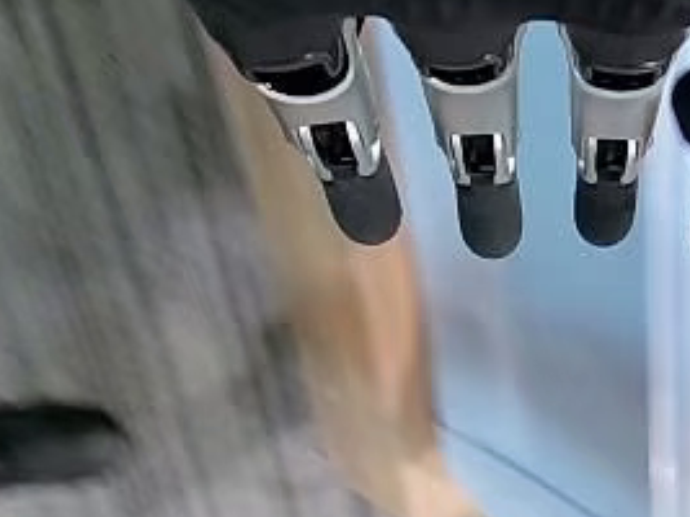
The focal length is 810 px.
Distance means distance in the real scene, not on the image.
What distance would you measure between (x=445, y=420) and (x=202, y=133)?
0.26 m

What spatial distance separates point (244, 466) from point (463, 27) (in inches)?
24.41

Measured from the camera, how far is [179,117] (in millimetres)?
609

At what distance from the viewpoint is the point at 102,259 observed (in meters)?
0.61

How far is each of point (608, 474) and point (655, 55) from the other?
25.7cm

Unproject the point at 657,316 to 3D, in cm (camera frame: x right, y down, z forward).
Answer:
(10.2, 1.7, 25.4)

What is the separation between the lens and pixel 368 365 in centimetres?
53.2

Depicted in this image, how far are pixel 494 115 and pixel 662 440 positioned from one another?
166 millimetres

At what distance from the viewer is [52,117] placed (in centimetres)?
58.4

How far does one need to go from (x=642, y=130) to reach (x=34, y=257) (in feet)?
1.67

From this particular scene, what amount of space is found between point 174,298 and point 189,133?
11.5 cm

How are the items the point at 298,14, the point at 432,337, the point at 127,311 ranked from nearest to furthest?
the point at 298,14
the point at 432,337
the point at 127,311

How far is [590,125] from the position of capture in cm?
15.4

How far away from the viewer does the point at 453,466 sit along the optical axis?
20.89 inches

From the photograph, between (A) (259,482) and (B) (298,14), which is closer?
(B) (298,14)

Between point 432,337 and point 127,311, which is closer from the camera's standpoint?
point 432,337

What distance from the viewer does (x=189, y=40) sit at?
60.1 centimetres

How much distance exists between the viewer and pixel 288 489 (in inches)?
27.23

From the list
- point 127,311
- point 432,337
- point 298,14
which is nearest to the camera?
point 298,14

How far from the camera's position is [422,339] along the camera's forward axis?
50.9 cm

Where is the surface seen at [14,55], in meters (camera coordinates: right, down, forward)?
(-0.189, -0.114, 0.573)

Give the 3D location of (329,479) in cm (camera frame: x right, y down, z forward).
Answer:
(-1.6, 19.2, 70.7)
